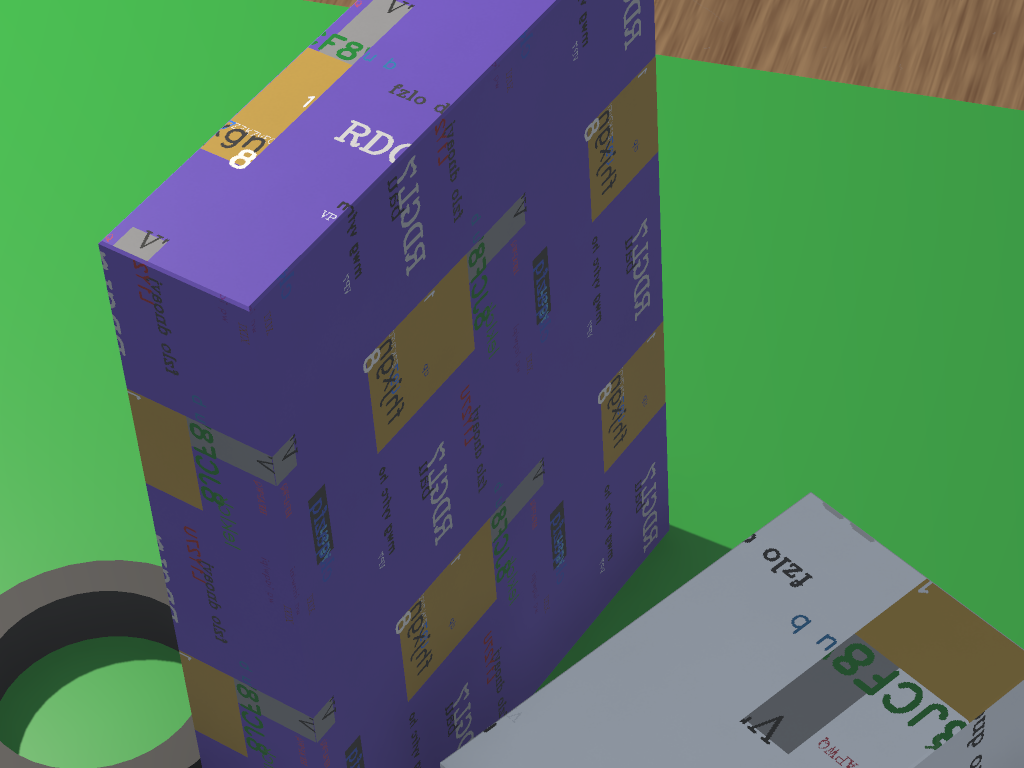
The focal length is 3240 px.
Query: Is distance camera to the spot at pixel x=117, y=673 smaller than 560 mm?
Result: no
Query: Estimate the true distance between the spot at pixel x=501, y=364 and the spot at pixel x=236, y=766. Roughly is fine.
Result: approx 152 mm
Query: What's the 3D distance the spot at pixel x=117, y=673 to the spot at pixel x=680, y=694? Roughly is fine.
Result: It comes to 213 mm.
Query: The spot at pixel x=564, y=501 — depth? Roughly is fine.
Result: Maybe 1050 mm.
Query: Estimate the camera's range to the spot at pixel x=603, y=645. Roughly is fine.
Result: 1020 mm or so.
